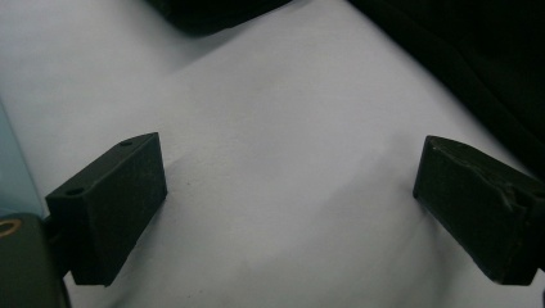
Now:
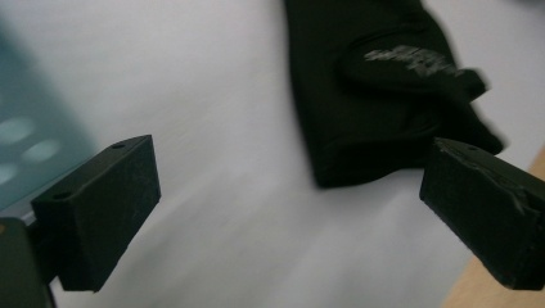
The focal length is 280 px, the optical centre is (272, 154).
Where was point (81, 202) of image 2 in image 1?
on the gripper
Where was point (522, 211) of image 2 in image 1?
on the gripper
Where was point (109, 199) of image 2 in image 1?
on the gripper
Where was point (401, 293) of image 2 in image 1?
out of view
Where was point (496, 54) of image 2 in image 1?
out of view
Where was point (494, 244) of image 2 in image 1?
on the gripper
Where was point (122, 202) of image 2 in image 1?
on the gripper
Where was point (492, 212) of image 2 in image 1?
on the gripper
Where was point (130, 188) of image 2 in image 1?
on the gripper
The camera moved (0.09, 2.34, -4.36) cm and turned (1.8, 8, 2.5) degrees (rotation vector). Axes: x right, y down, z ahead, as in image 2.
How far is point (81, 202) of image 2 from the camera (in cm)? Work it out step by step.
Same point in image 1: it moves with the camera, so can't triangulate
Estimated depth ≈ 5.7 cm
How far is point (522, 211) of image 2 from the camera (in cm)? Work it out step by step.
Same point in image 1: it moves with the camera, so can't triangulate
Estimated depth ≈ 5.2 cm
